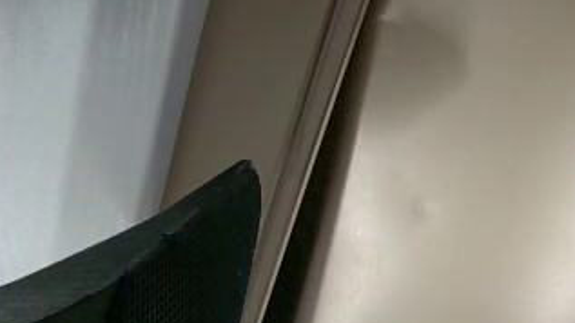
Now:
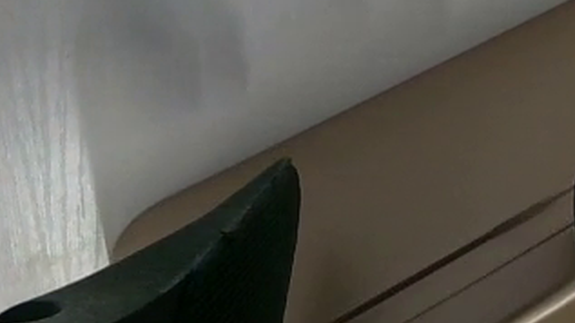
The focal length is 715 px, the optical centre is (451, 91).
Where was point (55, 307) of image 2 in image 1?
on the gripper
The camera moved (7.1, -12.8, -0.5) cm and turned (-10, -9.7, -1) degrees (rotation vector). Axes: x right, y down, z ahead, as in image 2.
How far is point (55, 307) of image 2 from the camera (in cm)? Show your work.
Same point in image 1: it moves with the camera, so can't triangulate
Depth ≈ 7.4 cm
